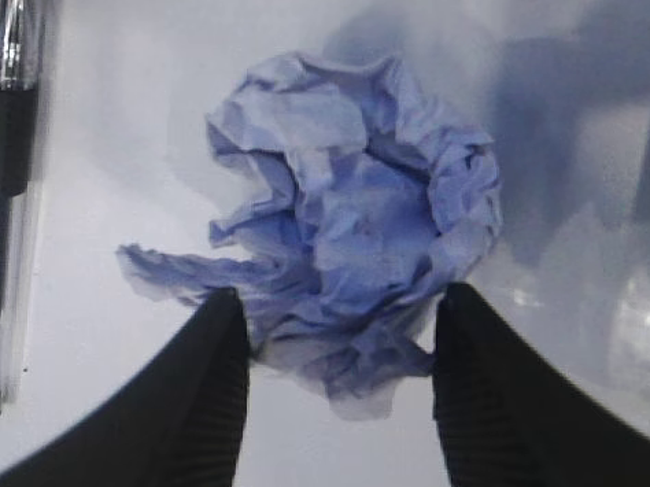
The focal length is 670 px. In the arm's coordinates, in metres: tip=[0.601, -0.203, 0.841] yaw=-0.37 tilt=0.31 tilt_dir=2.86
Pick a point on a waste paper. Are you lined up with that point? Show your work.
Waste paper: at (361, 231)
Going straight down, the gripper lands at: (336, 304)
Gap right in the image ≈ 0.003 m
Gap up in the image ≈ 0.014 m
Image right, in the arm's axes = (cos(yaw), sin(yaw)) = (cos(-0.37), sin(-0.37)) = (0.932, -0.362)
Image up, in the arm's axes = (-sin(yaw), cos(yaw)) = (0.362, 0.932)
Move = gap right × image right + gap up × image up = 0.003 × (0.932, -0.362) + 0.014 × (0.362, 0.932) = (0.008, 0.012) m
New position = tip + move = (0.601, -0.203) + (0.008, 0.012) = (0.609, -0.191) m
Distance to move = √(0.008² + 0.012²) = 0.014 m
Lined up (within 0.02 m)? 0.014 < 0.02, so yes
